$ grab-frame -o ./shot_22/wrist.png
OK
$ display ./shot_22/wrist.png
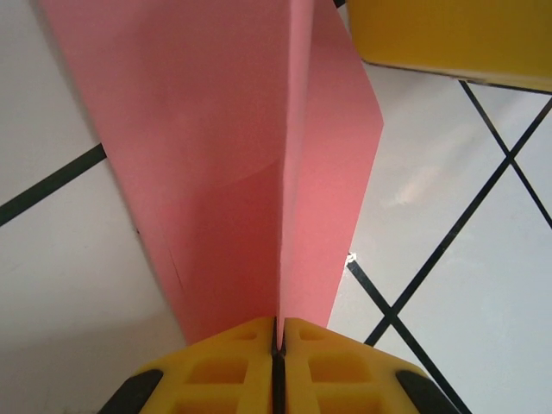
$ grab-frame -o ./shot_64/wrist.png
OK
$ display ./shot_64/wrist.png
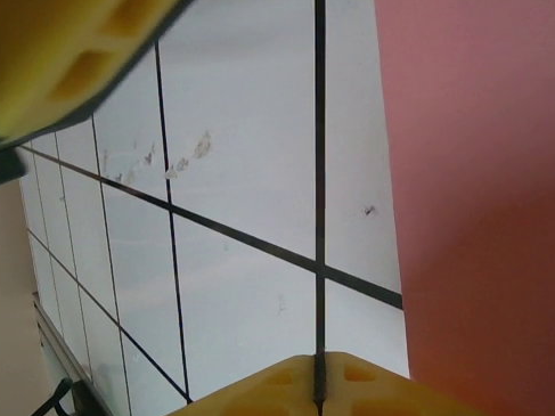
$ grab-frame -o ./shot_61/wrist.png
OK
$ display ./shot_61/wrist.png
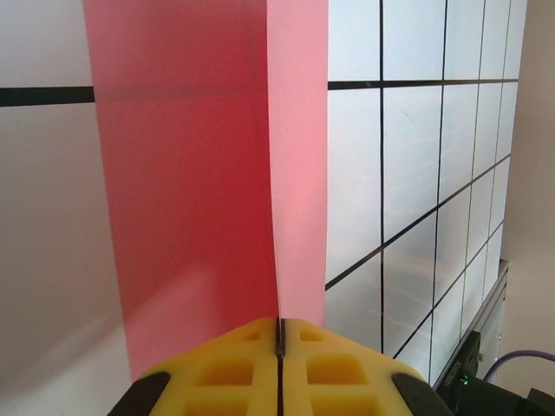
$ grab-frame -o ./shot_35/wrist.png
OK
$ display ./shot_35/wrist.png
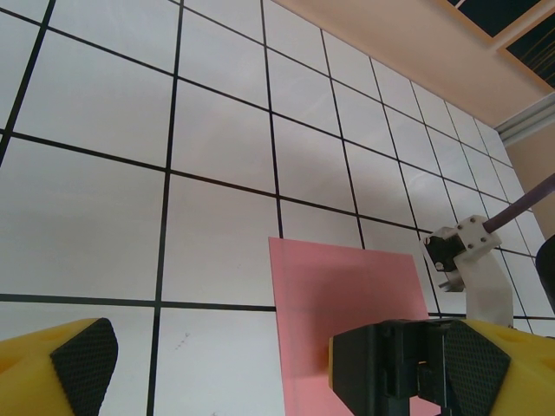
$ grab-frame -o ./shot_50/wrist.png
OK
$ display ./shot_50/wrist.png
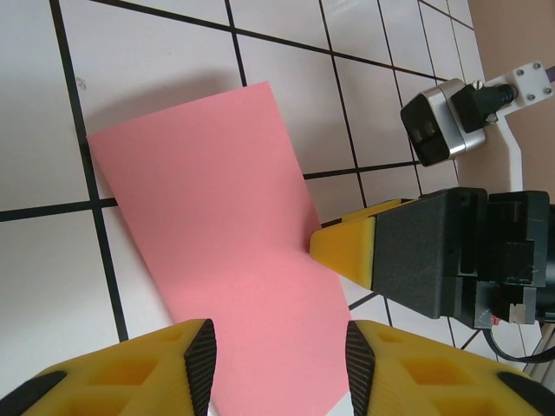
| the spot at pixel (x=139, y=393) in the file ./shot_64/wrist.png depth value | 0.297 m. |
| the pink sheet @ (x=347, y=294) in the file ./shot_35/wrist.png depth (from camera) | 0.307 m. |
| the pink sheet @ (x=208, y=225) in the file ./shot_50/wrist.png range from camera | 0.169 m. |
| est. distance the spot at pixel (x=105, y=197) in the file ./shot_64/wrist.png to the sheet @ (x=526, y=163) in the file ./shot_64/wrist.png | 0.252 m. |
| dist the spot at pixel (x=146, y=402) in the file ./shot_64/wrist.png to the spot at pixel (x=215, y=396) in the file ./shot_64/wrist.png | 0.246 m. |
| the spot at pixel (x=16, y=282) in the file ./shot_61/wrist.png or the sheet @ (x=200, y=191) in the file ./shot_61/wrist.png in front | The spot at pixel (x=16, y=282) in the file ./shot_61/wrist.png. |
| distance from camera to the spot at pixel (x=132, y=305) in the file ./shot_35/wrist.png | 0.208 m. |
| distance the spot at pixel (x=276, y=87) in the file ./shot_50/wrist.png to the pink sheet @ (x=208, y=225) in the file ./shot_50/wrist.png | 0.118 m. |
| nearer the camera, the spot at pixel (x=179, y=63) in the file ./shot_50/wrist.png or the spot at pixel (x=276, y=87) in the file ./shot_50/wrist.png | The spot at pixel (x=179, y=63) in the file ./shot_50/wrist.png. |
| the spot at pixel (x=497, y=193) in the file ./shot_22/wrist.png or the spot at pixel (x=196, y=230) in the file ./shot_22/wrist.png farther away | The spot at pixel (x=497, y=193) in the file ./shot_22/wrist.png. |
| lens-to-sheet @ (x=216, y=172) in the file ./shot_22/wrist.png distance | 0.103 m. |
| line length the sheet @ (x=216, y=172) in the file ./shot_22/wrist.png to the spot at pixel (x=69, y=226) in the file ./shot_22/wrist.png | 0.042 m. |
